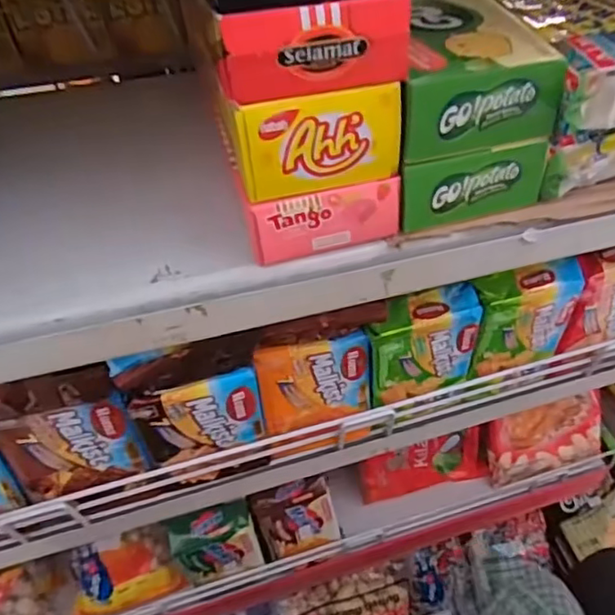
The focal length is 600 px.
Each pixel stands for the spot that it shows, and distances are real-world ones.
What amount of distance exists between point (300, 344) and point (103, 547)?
13.58 inches

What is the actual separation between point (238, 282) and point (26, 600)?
1.536ft

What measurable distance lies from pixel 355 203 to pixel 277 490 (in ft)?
1.20

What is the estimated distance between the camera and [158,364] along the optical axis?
0.34 metres

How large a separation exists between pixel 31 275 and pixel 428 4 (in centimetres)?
36.0

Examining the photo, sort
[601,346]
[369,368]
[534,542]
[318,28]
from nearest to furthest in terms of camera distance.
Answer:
1. [318,28]
2. [369,368]
3. [601,346]
4. [534,542]

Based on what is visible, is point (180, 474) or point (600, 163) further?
point (180, 474)

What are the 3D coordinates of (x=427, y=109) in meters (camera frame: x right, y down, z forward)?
(0.056, -0.091, 0.277)

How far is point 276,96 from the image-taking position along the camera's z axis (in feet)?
0.85

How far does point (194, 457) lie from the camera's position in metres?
0.42

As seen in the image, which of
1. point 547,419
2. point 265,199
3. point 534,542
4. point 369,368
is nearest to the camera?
point 265,199

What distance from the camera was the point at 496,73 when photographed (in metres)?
0.28

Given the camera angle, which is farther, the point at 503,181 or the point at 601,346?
the point at 601,346

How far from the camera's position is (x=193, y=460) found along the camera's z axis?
0.42m

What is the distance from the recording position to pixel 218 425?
40.5 centimetres

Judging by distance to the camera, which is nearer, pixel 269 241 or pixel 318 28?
pixel 318 28

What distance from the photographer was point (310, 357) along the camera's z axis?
39.7 cm

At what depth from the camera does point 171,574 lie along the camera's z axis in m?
0.63

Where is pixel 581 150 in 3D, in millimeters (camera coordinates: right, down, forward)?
(149, -85, 315)

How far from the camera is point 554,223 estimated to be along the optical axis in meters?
0.34

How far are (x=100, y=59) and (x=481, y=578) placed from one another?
0.49m

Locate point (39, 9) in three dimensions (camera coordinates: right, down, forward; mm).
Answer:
(-189, -213, 461)

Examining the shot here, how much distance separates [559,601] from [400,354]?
8.01 inches
